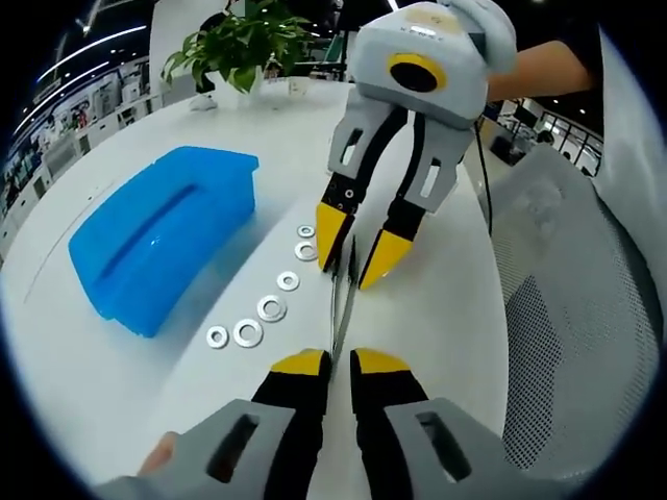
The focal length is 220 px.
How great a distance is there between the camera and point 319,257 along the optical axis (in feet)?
0.505

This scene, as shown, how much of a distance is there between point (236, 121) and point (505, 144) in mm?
5171

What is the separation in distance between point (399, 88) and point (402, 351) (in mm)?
155

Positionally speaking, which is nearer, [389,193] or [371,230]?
[371,230]

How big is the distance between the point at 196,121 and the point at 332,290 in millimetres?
558

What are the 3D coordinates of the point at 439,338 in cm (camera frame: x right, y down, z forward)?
(7.3, 6.3, 13.7)

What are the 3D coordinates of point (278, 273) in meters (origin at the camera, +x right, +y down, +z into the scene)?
(-0.043, 0.017, 0.156)

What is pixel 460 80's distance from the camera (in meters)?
0.062

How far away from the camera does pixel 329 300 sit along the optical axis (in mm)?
148

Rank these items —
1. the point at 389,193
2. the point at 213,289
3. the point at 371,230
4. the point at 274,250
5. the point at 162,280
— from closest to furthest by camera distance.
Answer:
the point at 162,280, the point at 213,289, the point at 274,250, the point at 371,230, the point at 389,193

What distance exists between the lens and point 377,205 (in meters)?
0.231

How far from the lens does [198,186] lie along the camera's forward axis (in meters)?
0.205

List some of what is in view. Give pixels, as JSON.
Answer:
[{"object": "potted plant", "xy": [245, 47]}, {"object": "grey mesh chair", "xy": [563, 313]}, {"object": "blue plastic container", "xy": [156, 240]}]

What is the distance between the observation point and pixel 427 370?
0.120m

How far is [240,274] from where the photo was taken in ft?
0.493

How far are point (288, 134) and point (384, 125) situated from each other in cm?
27.9

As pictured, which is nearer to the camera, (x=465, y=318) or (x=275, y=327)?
(x=275, y=327)

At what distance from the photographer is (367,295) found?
0.506 feet
